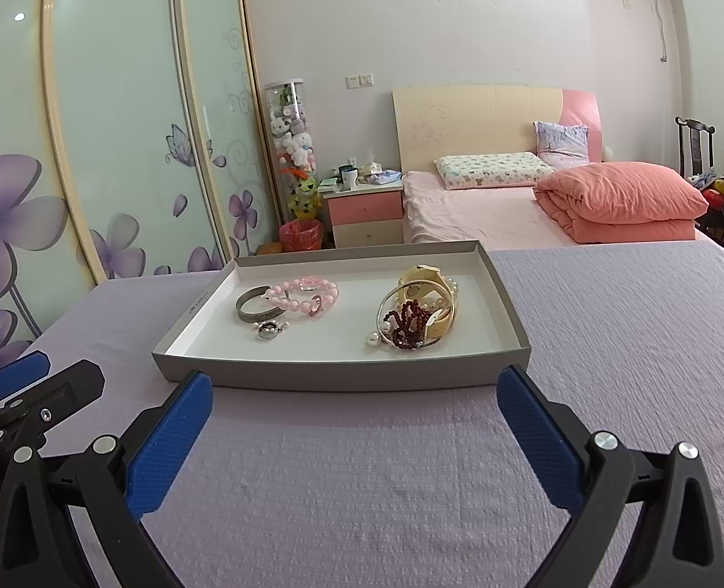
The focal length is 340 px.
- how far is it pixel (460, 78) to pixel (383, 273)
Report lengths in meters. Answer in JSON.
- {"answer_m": 2.040}
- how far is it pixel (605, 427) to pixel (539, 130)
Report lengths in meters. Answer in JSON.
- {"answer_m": 2.189}
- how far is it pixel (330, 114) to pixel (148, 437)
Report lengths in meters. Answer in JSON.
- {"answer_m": 2.293}
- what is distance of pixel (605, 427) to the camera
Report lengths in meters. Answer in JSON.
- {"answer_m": 0.187}
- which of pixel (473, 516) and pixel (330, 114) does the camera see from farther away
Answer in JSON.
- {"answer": "pixel (330, 114)"}
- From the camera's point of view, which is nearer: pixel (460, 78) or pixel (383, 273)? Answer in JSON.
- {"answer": "pixel (383, 273)"}
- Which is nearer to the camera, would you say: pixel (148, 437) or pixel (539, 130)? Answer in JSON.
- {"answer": "pixel (148, 437)"}
